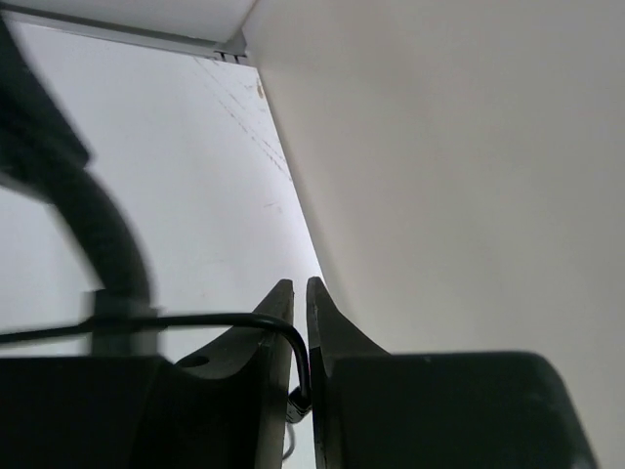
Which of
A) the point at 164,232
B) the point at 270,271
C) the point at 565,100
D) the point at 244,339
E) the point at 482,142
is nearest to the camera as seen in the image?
the point at 244,339

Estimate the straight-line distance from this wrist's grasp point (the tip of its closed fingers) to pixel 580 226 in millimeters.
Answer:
351

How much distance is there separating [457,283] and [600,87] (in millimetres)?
252

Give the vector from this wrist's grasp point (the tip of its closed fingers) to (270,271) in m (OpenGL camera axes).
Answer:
(-0.064, -0.034, -0.456)

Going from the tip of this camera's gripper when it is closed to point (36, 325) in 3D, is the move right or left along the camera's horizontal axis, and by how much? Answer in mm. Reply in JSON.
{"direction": "left", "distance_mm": 296}

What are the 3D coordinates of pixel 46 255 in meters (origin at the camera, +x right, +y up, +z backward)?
(-0.310, -0.021, -0.442)

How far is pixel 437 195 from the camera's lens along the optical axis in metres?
0.49

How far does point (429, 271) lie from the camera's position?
1.689ft

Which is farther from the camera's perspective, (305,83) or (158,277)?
(305,83)

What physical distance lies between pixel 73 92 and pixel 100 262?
0.56 m

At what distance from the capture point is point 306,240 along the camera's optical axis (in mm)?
668

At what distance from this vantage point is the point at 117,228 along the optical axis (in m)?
0.10

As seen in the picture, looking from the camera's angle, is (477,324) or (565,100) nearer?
(565,100)

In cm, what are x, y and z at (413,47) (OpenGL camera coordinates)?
(12.7, 24.2, -48.9)

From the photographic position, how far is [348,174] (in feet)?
1.99

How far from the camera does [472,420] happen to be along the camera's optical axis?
0.100ft

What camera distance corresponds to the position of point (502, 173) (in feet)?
1.40

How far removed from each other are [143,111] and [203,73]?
5.86 inches

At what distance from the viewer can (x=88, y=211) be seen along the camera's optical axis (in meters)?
0.09

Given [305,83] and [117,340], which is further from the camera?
[305,83]

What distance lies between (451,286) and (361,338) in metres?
0.44

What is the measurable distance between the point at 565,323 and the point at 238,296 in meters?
0.41

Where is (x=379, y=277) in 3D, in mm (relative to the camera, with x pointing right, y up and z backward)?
(98, -60, -584)

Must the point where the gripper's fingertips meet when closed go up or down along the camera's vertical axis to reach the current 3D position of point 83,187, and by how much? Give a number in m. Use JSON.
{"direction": "up", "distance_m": 0.031}

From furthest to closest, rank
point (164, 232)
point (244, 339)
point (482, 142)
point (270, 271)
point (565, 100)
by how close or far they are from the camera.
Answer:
point (270, 271) → point (164, 232) → point (482, 142) → point (565, 100) → point (244, 339)

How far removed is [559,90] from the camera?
0.37 metres

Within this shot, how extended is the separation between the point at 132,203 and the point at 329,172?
0.991 feet
